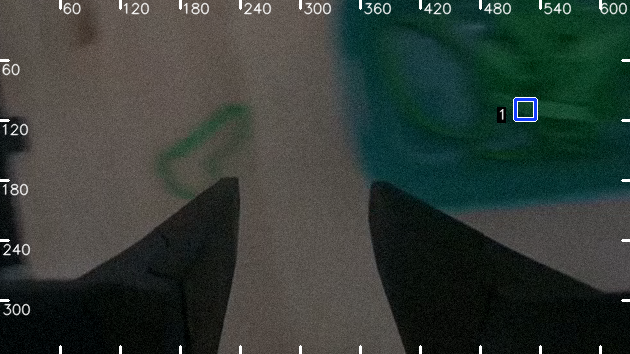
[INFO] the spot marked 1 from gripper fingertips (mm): 124
